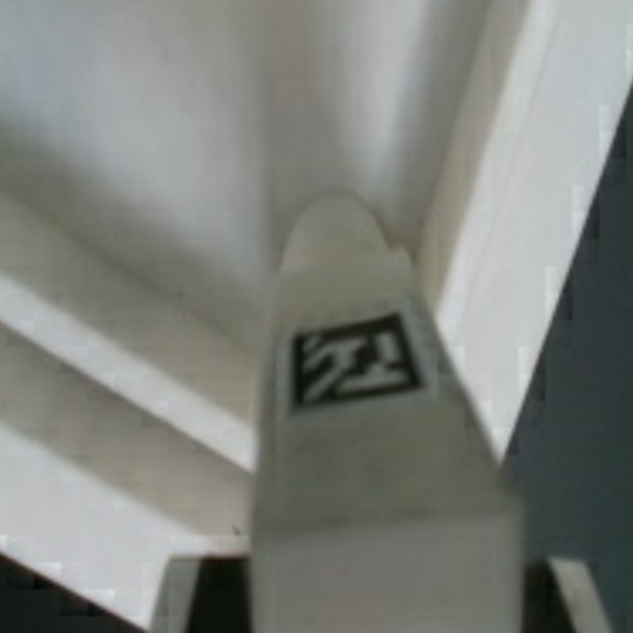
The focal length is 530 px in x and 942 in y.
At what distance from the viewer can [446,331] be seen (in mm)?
127

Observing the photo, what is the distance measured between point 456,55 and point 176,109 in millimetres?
73

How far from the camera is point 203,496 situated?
0.470ft

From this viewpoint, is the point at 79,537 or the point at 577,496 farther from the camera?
the point at 577,496

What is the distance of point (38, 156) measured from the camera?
0.137 metres

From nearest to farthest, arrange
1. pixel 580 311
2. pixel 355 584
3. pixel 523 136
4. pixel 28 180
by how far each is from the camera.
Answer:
pixel 355 584 → pixel 523 136 → pixel 28 180 → pixel 580 311

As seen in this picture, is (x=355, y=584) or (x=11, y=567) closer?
(x=355, y=584)

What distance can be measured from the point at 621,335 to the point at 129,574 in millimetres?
148

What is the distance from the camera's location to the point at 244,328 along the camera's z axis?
0.149m

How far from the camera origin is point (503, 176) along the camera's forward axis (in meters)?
0.119

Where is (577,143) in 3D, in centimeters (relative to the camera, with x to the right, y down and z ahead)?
(5.9, -2.2, 11.9)

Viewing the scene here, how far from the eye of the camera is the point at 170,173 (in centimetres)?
14.0

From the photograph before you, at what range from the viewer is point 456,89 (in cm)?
14.0

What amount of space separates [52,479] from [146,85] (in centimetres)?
5.9

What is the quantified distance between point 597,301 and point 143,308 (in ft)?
0.432

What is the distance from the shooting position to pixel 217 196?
0.142m

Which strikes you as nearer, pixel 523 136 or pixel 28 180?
pixel 523 136

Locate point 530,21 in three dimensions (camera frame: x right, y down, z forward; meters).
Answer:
(0.046, -0.036, 0.113)

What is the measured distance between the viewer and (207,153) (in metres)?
0.139

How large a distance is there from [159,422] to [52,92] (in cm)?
5.4

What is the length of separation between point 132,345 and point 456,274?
76 mm

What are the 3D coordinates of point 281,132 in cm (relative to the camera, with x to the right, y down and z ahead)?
(-0.9, -2.7, 14.0)

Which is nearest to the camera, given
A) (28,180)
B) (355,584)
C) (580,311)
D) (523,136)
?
(355,584)
